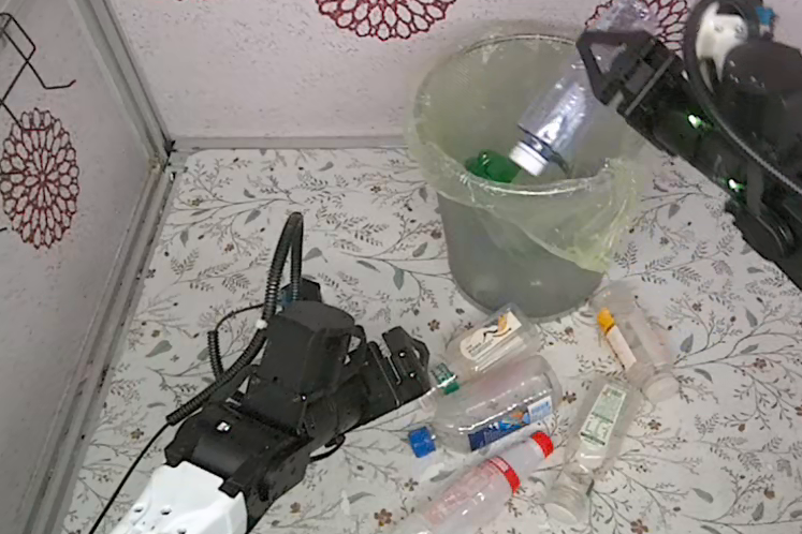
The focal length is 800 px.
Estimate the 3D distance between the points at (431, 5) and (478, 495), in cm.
64.5
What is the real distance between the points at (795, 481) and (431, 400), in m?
0.42
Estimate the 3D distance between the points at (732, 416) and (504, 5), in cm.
61.4
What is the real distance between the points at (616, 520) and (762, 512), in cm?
16.1
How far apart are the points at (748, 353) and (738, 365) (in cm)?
2.5
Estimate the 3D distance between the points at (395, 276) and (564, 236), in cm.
31.8
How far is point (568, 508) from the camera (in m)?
0.84
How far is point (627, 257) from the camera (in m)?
1.10
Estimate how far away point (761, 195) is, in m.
0.56
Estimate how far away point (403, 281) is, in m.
1.07
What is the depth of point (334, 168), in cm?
121.3
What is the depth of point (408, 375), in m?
0.73
